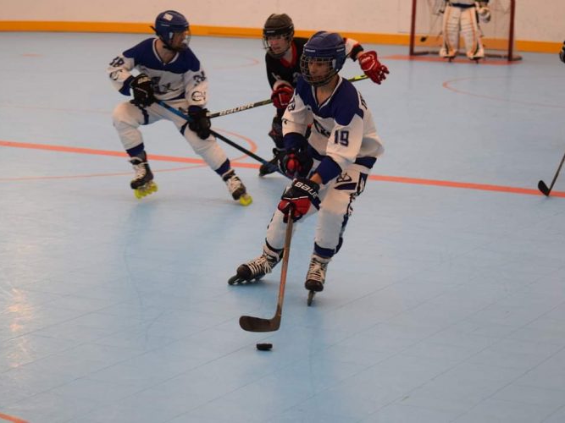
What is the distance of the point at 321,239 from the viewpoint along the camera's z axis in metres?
9.17

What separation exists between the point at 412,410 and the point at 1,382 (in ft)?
5.41

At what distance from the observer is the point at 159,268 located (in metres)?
10.0

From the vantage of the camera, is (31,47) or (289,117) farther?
(31,47)

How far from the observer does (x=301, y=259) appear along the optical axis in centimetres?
1054

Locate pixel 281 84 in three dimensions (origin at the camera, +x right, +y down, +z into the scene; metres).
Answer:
(-0.01, -0.94, 13.23)

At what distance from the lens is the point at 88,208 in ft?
40.7

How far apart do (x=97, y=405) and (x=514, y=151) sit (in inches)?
398

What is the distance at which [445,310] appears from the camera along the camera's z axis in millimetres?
8855

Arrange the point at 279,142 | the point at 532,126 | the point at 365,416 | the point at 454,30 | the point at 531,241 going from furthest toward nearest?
the point at 454,30 > the point at 532,126 > the point at 279,142 > the point at 531,241 > the point at 365,416

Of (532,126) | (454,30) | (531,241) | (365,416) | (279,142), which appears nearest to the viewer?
(365,416)

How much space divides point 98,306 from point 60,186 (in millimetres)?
4804

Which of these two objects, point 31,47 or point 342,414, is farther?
point 31,47

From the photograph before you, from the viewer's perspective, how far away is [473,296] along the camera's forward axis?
9.22 meters

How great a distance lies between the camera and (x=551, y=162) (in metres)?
15.5

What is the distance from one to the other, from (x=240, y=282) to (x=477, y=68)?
18.4 metres

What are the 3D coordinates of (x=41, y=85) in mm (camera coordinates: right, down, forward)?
(-3157, -1645, 23384)

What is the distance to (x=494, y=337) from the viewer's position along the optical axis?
8.19 meters

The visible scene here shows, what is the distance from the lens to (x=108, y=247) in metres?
10.7

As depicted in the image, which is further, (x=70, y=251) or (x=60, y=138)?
(x=60, y=138)

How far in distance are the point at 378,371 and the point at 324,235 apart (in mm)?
1799

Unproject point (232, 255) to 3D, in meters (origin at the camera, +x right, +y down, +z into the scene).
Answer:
(-0.30, 0.26, 10.59)

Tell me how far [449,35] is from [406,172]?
14.7m
